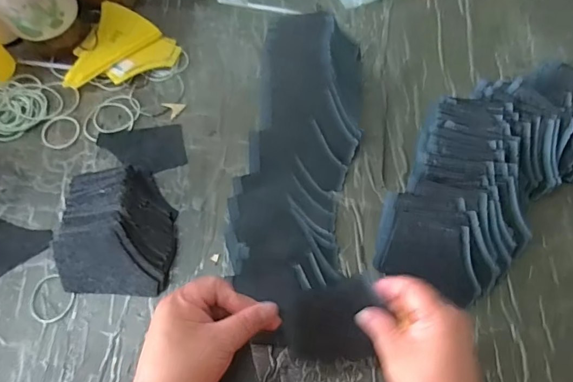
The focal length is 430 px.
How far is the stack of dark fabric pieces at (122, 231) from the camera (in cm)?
43.6
